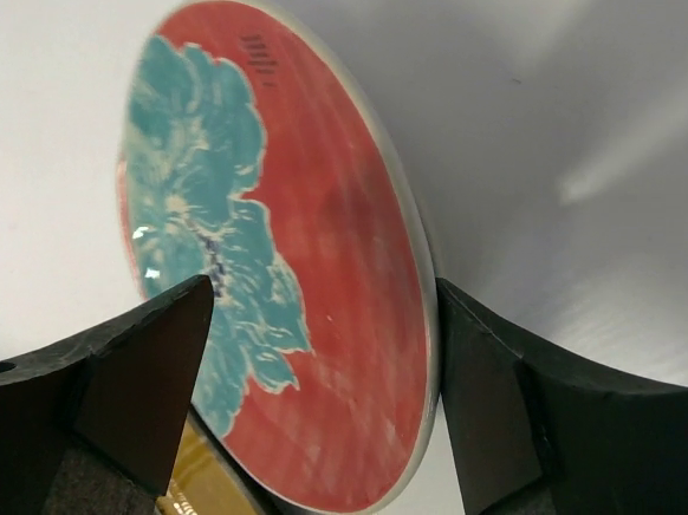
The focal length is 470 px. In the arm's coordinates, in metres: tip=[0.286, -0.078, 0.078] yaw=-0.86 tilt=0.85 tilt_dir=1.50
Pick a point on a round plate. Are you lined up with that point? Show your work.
Round plate: pixel (263, 183)
Going straight down, the gripper lands at: (354, 269)
Error right in the image: about -0.050 m
Error up in the image: about 0.023 m
Image right, in the arm's axes = (cos(yaw), sin(yaw)) = (cos(-0.86), sin(-0.86)) = (0.652, -0.758)
Image up, in the arm's axes = (-sin(yaw), cos(yaw)) = (0.758, 0.652)
Move = error right * image right + error up * image up = -0.050 * (0.652, -0.758) + 0.023 * (0.758, 0.652) = (-0.015, 0.053) m
Target = tip + move = (0.286, -0.078) + (-0.015, 0.053) = (0.271, -0.025) m
Length of the move = sqrt((-0.015)^2 + 0.053^2) = 0.055 m
Lined up (within 0.02 m)? 0.055 >= 0.02, so no
